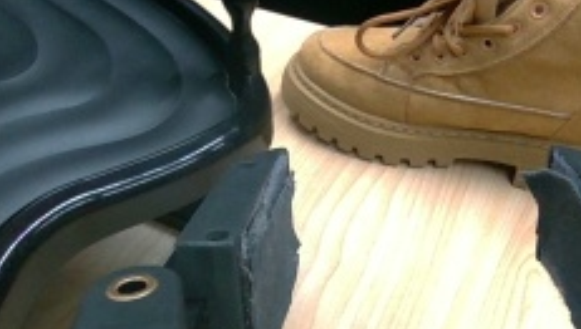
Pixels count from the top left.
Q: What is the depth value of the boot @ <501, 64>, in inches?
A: 12.6 inches
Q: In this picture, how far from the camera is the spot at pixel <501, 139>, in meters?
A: 0.347 meters
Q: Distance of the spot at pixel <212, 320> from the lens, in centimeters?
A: 8.4 centimeters
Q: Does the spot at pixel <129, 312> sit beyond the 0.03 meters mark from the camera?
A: Yep
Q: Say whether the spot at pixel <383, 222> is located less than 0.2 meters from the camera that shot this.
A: Nope
